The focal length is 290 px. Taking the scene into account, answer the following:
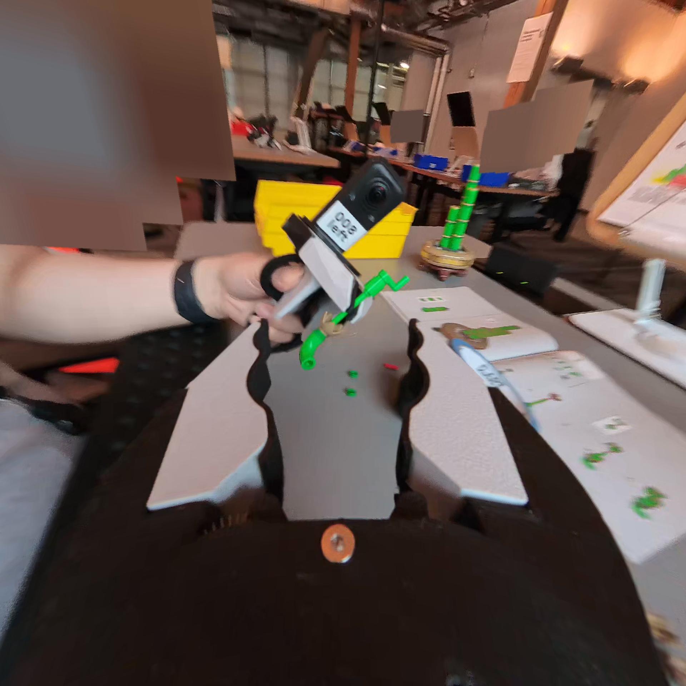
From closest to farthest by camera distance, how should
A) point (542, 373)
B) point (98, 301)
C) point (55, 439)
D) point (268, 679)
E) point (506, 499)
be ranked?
point (268, 679) < point (506, 499) < point (55, 439) < point (98, 301) < point (542, 373)

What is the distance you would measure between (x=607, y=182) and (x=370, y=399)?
7.11 m

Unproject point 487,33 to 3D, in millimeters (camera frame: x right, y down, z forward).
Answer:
(2484, -5314, 4934)

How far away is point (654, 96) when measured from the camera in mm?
4645

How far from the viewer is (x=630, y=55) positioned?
185.43 inches

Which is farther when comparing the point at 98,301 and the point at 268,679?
the point at 98,301

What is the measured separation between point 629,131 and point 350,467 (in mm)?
7733

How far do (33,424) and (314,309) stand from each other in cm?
22.9

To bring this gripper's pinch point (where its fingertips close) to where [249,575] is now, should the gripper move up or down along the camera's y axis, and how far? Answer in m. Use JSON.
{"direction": "down", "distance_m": 0.051}

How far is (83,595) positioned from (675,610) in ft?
0.94

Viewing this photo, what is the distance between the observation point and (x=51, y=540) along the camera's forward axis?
150mm

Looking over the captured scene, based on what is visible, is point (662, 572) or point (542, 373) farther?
point (542, 373)

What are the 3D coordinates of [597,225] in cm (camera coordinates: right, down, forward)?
(36.5, -16.8, 41.2)

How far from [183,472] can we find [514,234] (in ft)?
15.31

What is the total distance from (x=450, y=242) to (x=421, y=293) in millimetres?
128

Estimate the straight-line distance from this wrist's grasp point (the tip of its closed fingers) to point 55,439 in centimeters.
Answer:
24.5

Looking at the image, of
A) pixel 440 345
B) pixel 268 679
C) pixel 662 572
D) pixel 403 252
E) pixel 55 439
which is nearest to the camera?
pixel 268 679

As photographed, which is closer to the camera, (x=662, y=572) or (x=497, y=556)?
(x=497, y=556)

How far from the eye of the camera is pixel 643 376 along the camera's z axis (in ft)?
1.17

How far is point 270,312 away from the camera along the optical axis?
0.24 meters

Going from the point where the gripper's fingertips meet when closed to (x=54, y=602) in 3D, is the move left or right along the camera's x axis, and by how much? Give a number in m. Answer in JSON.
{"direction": "left", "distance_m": 0.045}

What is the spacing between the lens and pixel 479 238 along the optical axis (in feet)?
10.04

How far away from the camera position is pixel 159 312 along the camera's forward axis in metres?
0.28

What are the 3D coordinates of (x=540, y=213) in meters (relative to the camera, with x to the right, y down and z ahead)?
(1.790, -1.177, 2.609)

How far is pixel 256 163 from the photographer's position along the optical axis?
1.53m

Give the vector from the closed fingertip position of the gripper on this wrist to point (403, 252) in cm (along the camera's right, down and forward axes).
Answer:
(14.0, -19.3, 50.4)

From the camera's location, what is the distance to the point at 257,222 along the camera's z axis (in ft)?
2.01
